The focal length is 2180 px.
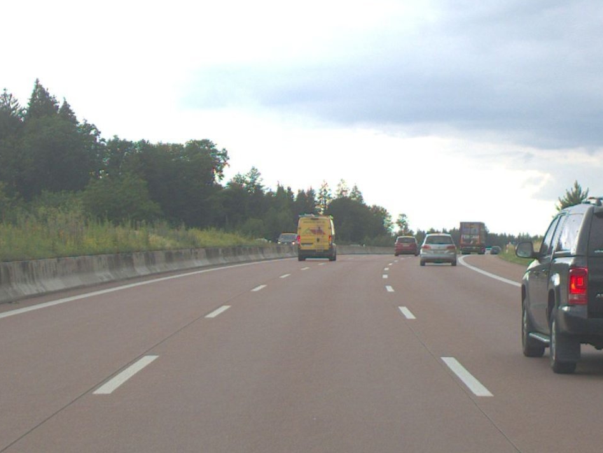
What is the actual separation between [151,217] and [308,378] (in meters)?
57.5

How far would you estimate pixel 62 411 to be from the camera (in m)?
17.7

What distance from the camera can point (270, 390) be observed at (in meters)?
20.2

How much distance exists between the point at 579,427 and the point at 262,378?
5.55 m

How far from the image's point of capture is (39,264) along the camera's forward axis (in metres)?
48.2

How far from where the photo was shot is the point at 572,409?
18.4 meters

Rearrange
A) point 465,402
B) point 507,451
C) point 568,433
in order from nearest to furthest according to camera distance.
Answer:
1. point 507,451
2. point 568,433
3. point 465,402

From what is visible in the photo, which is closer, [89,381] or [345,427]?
[345,427]

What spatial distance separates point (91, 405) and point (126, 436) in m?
2.75

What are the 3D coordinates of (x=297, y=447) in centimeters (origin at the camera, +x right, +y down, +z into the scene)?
(-3, 152, 1506)

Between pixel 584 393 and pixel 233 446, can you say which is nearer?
pixel 233 446

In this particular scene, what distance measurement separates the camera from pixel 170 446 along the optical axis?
15024 mm

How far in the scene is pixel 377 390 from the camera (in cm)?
2019

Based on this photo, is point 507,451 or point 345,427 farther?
point 345,427

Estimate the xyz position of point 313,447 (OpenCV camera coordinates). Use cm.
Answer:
(8, 152, 1510)

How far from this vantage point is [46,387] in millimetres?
20183

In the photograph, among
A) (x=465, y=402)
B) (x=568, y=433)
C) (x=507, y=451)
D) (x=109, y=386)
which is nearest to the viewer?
(x=507, y=451)

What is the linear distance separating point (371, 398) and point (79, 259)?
36006mm

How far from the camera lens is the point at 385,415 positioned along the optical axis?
17803 mm

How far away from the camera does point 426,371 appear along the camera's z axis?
23035mm

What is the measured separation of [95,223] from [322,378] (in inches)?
1553

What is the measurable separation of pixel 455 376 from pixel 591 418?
4792 mm

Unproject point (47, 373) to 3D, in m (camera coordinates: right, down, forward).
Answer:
(-2.61, 1.50, 22.40)
